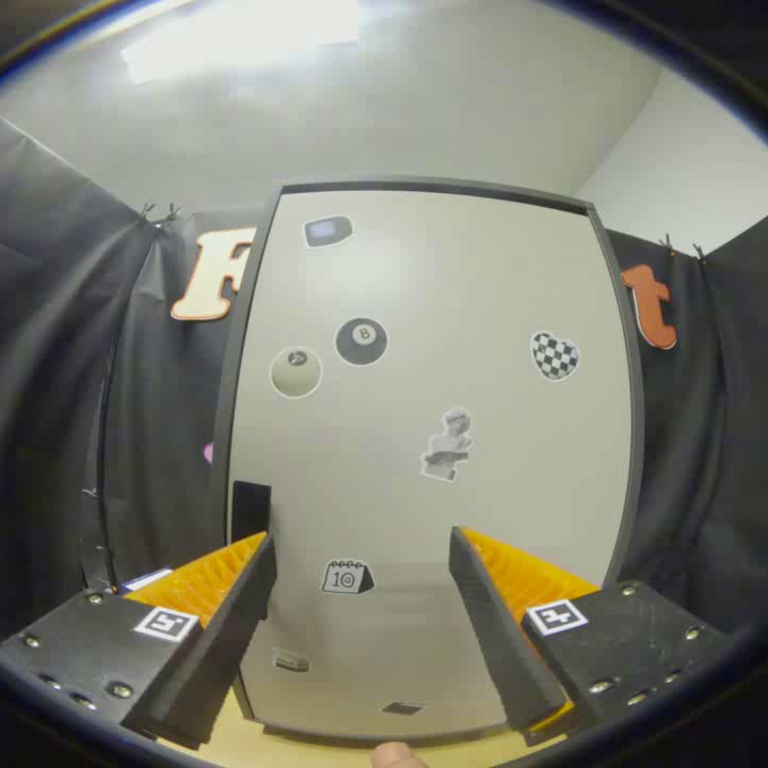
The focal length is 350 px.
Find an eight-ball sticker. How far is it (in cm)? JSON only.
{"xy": [360, 339], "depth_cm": 27.1}
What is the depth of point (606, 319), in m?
0.267
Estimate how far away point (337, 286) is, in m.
0.283
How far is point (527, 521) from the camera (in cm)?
23.6
